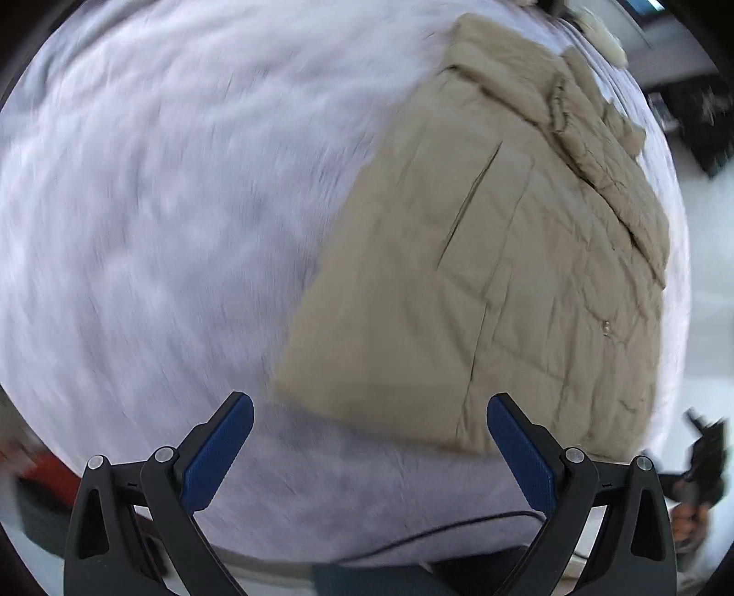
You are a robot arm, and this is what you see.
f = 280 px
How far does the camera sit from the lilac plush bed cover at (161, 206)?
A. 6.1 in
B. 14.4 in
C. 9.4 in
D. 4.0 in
A. 6.1 in
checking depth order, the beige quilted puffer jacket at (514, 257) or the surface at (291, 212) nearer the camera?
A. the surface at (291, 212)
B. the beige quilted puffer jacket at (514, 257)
A. the surface at (291, 212)
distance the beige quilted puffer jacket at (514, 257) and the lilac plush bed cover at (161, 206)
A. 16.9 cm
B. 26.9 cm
B. 26.9 cm
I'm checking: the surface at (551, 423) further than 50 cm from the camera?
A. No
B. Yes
A. No
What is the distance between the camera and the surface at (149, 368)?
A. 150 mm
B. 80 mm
A. 150 mm
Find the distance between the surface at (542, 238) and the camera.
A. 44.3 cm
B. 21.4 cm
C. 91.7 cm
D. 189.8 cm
B. 21.4 cm
